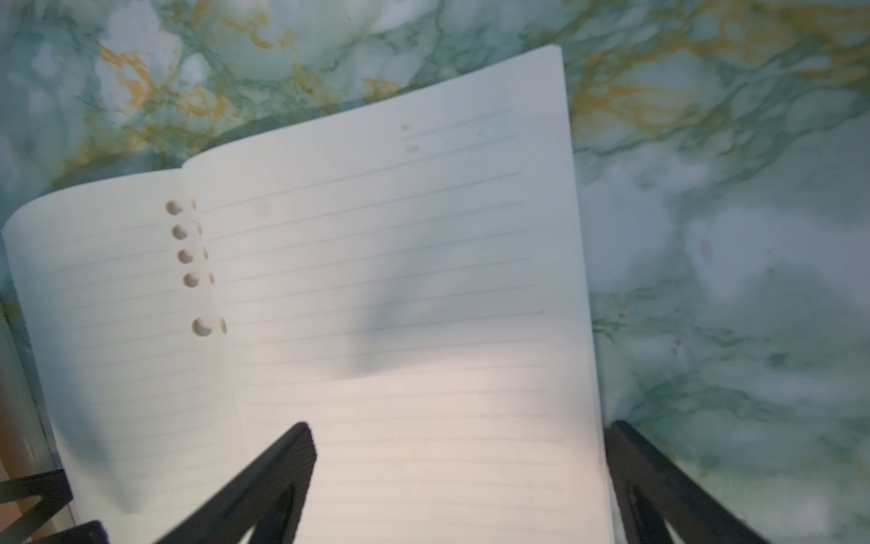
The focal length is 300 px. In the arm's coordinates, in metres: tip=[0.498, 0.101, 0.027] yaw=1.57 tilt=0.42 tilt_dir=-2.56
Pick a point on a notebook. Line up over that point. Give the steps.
Notebook: pixel (342, 278)
Spot straight below the gripper: (458, 411)
Offset right in the image ≈ -0.044 m
Offset up in the image ≈ 0.044 m
Image right, in the arm's axes = (cos(yaw), sin(yaw)) = (cos(1.57), sin(1.57)) = (0.001, 1.000)
Image up, in the arm's axes = (-sin(yaw), cos(yaw)) = (-1.000, 0.001)
Move = offset right × image right + offset up × image up = -0.044 × (0.001, 1.000) + 0.044 × (-1.000, 0.001) = (-0.044, -0.044) m
New position = tip + move = (0.498, 0.101) + (-0.044, -0.044) = (0.454, 0.057) m
Distance to move = √((-0.044)² + (-0.044)²) = 0.062 m
Lined up before the move (within 0.02 m)? 0.062 ≥ 0.02, so no
